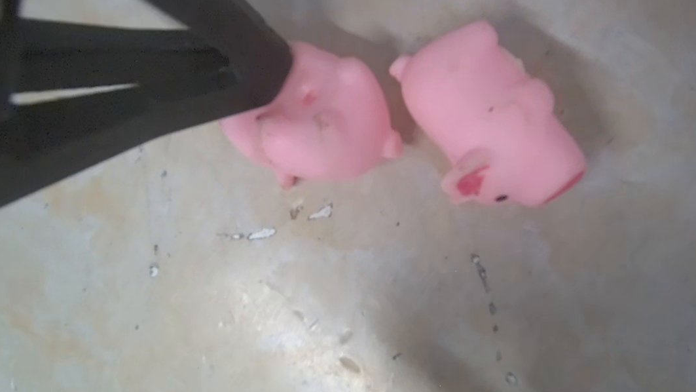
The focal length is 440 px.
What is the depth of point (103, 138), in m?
0.082
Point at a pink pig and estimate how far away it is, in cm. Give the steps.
Location: (477, 103)
Edges: (445, 35), (530, 205)
Apparent span = √((530 - 445)² + (205 - 35)²) = 190 px
True span ≈ 4.4 cm
Distance = focal length · true span / apparent span = 440 · 4.4 / 190 = 10.2 cm
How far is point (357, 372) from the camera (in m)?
0.134
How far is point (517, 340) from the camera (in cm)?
12.2
